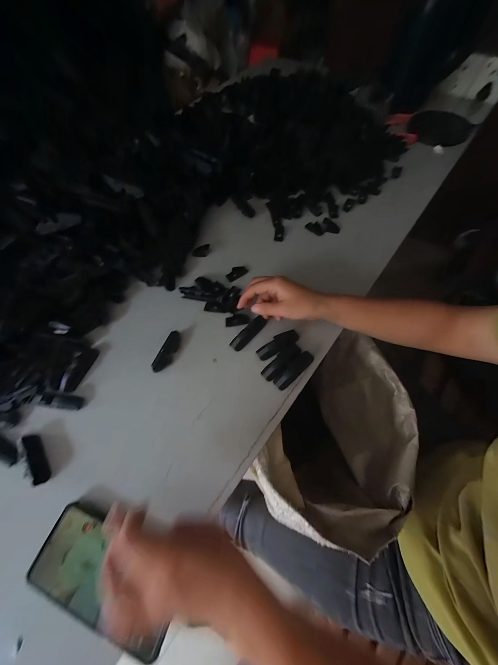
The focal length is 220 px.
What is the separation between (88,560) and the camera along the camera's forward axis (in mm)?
249

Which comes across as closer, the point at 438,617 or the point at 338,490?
the point at 438,617

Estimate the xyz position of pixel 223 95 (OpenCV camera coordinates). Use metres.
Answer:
(-0.057, -0.534, 0.503)

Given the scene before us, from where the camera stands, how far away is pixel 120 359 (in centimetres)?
37.2

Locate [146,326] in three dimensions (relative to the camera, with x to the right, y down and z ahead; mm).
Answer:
(-181, -10, 393)

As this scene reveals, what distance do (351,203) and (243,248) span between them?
269 mm

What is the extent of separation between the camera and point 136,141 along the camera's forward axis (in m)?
0.40

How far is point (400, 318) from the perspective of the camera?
0.32 meters

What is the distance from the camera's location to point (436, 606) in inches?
11.08

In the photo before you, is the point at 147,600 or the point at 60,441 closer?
the point at 147,600

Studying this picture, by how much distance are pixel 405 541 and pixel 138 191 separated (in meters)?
0.71

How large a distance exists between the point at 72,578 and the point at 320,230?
2.070ft

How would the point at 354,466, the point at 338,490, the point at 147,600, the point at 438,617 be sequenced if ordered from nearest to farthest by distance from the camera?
1. the point at 147,600
2. the point at 438,617
3. the point at 354,466
4. the point at 338,490

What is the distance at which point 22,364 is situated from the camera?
0.35m

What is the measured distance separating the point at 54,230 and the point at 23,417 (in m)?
0.29

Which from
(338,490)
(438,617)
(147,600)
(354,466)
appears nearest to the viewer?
(147,600)

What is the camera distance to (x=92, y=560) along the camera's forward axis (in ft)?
0.82

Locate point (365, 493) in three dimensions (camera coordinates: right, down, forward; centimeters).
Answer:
(19.7, 27.3, 37.8)

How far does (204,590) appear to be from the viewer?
188 millimetres

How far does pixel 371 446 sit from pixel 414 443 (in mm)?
92

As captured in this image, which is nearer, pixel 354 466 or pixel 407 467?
pixel 407 467

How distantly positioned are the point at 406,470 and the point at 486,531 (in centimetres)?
11.8

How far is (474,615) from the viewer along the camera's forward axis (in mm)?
236
